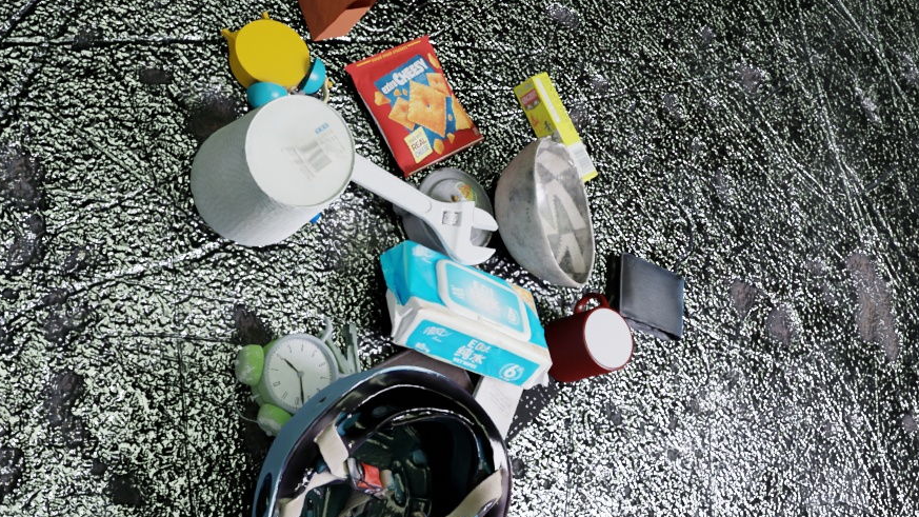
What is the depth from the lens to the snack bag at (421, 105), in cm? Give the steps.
Opposite edges: (384, 51), (444, 159)
Physical span parallel to the image plane ≈ 14.4 cm
Span in the image = sqrt((444 - 384)^2 + (159 - 51)^2) = 124 px
Focal length ≈ 970 px
Depth = focal length * physical span / span in the image = 970 * 14.4 / 124 = 112.6 cm
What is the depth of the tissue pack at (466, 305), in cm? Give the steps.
Opposite edges: (386, 286), (547, 345)
Physical span parallel to the image plane ≈ 18.4 cm
Span in the image = sqrt((547 - 386)^2 + (345 - 286)^2) = 171 px
Depth = focal length * physical span / span in the image = 970 * 18.4 / 171 = 104.4 cm
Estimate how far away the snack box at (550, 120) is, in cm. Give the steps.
Opposite edges: (532, 76), (586, 181)
Physical span parallel to the image plane ≈ 15.0 cm
Span in the image = sqrt((586 - 532)^2 + (181 - 76)^2) = 118 px
Depth = focal length * physical span / span in the image = 970 * 15.0 / 118 = 123.3 cm
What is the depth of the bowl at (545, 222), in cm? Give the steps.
Opposite edges: (539, 138), (572, 288)
Physical span parallel to the image plane ≈ 17.8 cm
Span in the image = sqrt((572 - 539)^2 + (288 - 138)^2) = 154 px
Depth = focal length * physical span / span in the image = 970 * 17.8 / 154 = 112.1 cm
